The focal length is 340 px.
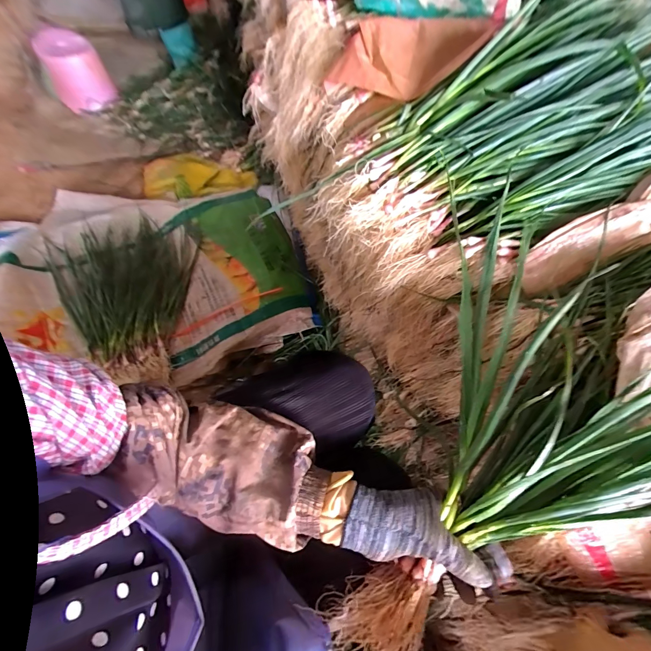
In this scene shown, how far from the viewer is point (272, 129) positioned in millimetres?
762

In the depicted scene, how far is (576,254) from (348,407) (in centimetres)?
36.4

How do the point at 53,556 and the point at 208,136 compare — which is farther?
the point at 208,136

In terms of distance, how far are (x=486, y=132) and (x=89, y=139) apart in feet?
4.605

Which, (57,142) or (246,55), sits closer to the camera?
(246,55)

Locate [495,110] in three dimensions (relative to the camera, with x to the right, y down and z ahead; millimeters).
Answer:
(243, -307, 491)

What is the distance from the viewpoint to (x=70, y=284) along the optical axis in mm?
919

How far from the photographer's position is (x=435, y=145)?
0.519 m

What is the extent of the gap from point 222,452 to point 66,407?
14.4cm

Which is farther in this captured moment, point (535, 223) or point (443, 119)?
point (443, 119)

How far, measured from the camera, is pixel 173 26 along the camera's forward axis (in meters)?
1.442

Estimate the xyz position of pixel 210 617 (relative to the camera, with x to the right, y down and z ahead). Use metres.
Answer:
(-0.110, 0.281, 0.331)

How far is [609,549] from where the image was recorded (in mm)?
334

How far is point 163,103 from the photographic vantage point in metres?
1.374

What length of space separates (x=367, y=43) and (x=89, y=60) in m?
1.201

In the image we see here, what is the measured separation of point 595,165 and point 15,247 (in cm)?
130.0

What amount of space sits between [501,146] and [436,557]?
0.519 m

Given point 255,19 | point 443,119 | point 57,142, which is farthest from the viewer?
point 57,142

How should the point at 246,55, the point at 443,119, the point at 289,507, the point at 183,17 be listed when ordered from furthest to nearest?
1. the point at 183,17
2. the point at 246,55
3. the point at 443,119
4. the point at 289,507

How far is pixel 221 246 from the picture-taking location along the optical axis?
1016mm

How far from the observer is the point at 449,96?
1.700 ft

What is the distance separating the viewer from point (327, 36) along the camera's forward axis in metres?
0.632

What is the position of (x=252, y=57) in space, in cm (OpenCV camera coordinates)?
(-20.6, -75.3, 96.8)
